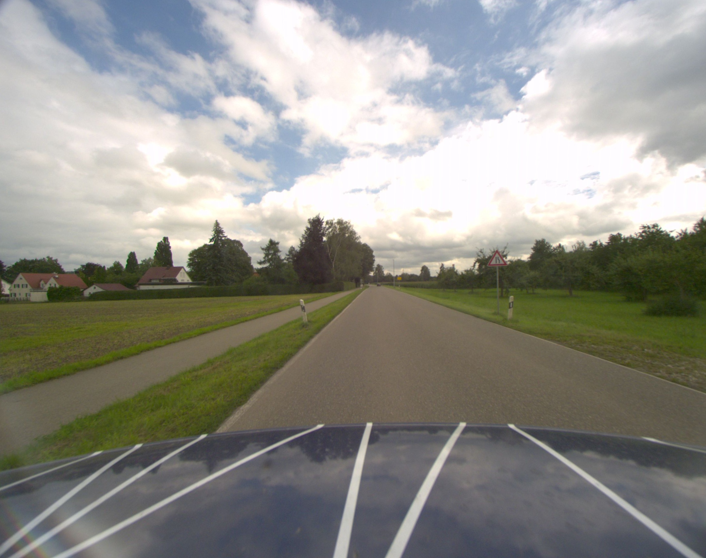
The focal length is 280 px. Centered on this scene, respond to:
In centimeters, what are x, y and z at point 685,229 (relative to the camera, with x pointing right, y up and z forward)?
(4889, 733, 3761)

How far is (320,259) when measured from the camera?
7045 centimetres

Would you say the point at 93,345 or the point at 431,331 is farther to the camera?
the point at 93,345

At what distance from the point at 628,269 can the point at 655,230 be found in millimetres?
28054

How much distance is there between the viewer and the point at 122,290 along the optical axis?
83543mm

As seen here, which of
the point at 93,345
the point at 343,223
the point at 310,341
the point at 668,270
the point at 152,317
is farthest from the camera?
the point at 343,223

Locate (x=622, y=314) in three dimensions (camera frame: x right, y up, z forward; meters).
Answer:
(16.36, -2.16, 15.63)

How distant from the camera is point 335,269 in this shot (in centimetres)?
7449

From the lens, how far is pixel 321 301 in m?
32.3

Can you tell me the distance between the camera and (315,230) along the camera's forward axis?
73255 mm

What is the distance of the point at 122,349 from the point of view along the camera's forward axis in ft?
36.8

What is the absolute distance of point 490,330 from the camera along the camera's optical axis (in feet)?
30.3

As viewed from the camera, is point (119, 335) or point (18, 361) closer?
point (18, 361)

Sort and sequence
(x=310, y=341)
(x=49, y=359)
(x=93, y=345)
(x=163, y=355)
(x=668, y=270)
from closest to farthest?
(x=310, y=341) < (x=163, y=355) < (x=49, y=359) < (x=93, y=345) < (x=668, y=270)

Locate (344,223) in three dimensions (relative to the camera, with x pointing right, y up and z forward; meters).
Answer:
(-2.04, 16.16, 80.30)

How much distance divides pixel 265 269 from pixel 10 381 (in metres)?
69.9

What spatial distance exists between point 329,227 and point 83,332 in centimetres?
6610

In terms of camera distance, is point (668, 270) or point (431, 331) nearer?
point (431, 331)

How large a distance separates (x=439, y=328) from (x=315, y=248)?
2473 inches

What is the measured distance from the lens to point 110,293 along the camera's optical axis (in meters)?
83.8

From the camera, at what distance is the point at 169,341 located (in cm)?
1178

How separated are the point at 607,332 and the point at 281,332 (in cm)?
1145

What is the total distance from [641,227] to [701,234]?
9969 mm
